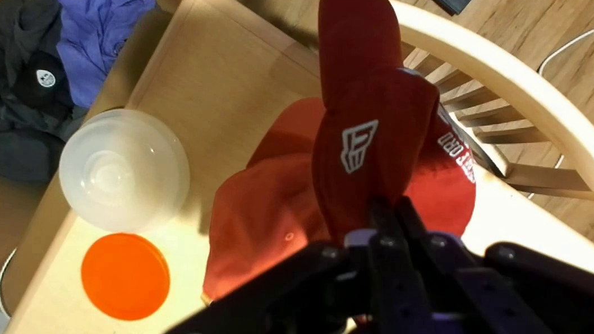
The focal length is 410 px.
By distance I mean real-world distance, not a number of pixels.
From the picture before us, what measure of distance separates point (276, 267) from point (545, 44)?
4.840 feet

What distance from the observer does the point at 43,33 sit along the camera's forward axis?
0.87 meters

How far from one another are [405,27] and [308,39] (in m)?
0.92

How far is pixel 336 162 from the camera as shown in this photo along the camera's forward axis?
0.554 feet

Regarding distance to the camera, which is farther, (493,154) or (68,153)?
(493,154)

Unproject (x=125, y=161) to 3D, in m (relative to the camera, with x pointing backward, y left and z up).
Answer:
(-0.630, 0.257, 0.009)

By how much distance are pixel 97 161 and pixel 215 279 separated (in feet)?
1.20

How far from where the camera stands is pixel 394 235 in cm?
13.1

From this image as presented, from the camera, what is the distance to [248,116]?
2.121 feet

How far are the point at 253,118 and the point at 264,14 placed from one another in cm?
84.7

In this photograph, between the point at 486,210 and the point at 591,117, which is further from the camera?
the point at 591,117

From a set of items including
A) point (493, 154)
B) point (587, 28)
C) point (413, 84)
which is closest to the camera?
point (413, 84)

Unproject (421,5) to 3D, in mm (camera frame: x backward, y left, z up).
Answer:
(-1313, -398, 516)

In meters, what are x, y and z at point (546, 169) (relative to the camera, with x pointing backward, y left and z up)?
(-0.687, -0.426, -0.004)

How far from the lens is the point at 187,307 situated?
2.358 feet

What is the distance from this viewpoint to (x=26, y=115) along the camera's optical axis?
0.89 metres

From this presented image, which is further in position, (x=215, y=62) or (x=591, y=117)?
(x=591, y=117)

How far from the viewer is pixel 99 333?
0.75m

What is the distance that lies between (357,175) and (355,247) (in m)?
0.04

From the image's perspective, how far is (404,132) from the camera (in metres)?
0.17

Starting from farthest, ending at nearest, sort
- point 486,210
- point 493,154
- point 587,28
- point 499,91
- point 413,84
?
point 587,28
point 493,154
point 486,210
point 499,91
point 413,84

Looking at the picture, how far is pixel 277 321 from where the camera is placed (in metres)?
0.10

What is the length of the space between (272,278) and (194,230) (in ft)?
2.01
